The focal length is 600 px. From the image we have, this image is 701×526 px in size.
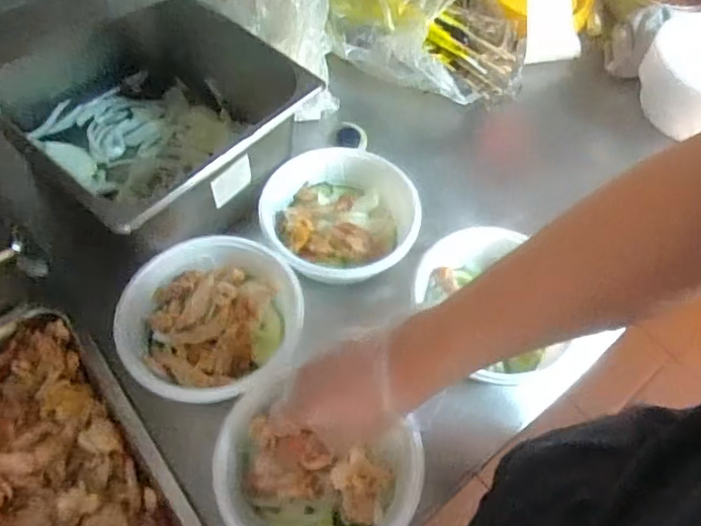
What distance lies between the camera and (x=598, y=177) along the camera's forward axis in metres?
0.769

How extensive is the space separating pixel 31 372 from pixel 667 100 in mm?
819

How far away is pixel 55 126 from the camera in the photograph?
744 millimetres

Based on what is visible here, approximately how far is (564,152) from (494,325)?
1.546ft

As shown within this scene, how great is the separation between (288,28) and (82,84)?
0.264m

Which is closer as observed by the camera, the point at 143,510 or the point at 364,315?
the point at 143,510

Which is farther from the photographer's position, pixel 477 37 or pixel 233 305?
pixel 477 37

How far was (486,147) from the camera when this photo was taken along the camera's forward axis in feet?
2.611

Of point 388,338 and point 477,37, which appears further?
point 477,37

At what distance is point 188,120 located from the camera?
0.757 meters

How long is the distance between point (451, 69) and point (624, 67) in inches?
10.60

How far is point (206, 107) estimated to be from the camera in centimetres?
76.3

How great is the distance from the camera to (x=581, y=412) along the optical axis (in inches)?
21.92

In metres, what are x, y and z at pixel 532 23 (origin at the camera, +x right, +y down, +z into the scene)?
(0.259, -0.341, 0.842)

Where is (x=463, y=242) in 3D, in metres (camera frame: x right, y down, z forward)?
(0.121, -0.022, 0.636)

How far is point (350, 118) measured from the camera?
78.9 cm

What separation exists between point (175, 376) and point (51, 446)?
0.371ft

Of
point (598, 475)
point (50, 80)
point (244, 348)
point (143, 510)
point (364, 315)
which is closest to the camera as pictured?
point (598, 475)

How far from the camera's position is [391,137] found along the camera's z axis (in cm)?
79.1

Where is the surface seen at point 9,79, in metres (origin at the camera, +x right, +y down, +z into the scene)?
(-0.388, -0.209, 0.698)

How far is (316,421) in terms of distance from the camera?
479 millimetres

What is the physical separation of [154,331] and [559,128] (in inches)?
22.91

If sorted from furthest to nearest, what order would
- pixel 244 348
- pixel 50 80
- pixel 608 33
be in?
pixel 608 33 > pixel 50 80 > pixel 244 348
